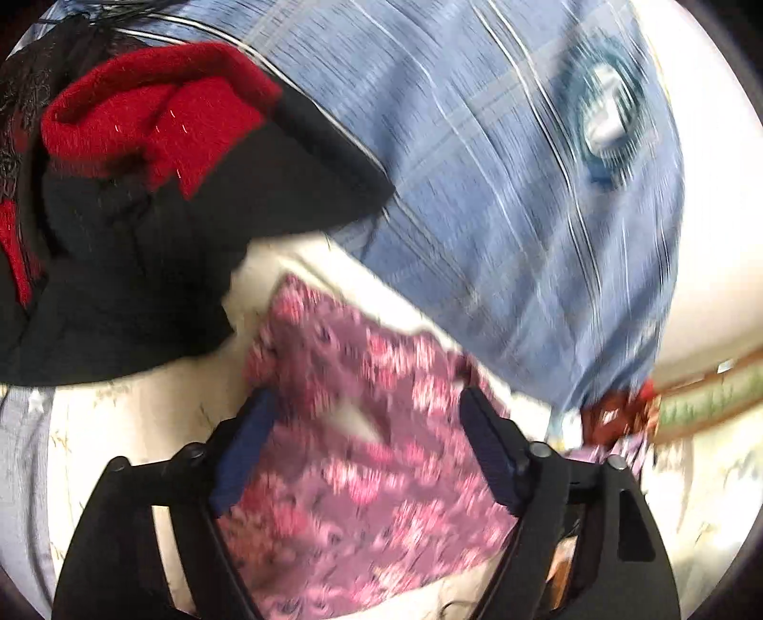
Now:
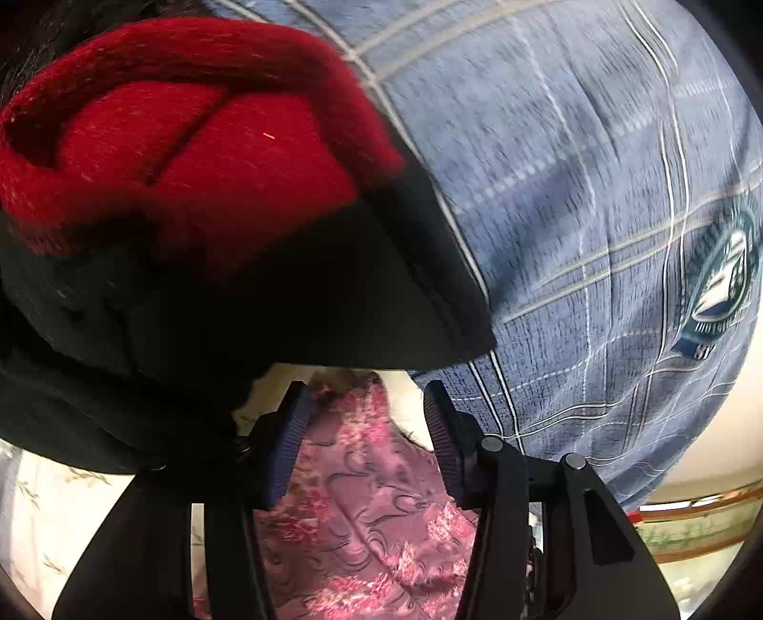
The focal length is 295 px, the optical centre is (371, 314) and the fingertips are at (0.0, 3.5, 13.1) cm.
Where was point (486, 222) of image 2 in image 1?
[359, 116]
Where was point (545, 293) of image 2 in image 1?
[427, 151]
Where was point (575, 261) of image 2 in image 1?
[442, 122]
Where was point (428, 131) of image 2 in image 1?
[302, 73]
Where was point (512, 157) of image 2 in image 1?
[361, 68]
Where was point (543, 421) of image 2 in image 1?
[492, 275]
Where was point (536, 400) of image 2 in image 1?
[472, 252]
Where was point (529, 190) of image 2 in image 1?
[380, 84]
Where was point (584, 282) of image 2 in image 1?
[461, 139]
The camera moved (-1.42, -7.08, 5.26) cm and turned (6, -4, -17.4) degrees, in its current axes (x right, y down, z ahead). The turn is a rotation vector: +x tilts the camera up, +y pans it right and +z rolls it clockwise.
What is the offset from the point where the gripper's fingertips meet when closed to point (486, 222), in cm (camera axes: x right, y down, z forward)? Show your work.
Same point in image 1: (359, 116)
Lens distortion: too large to triangulate
Estimated depth ≈ 13.6 cm
Right of the camera ≈ 5.8 cm
Down from the camera ≈ -4.6 cm
Offset = (right, down, depth) - fingertips = (5.8, -4.6, 13.6) - (0.0, 3.5, 13.1) = (5.8, -8.1, 0.5) cm
Between the fingers? no
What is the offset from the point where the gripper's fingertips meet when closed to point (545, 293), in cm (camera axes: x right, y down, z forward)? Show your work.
Same point in image 1: (427, 151)
Lens distortion: too large to triangulate
Estimated depth ≈ 15.8 cm
Right of the camera ≈ 10.6 cm
Down from the camera ≈ -1.3 cm
Offset = (right, down, depth) - fingertips = (10.6, -1.3, 15.8) - (0.0, 3.5, 13.1) = (10.6, -4.8, 2.7) cm
Between the fingers? no
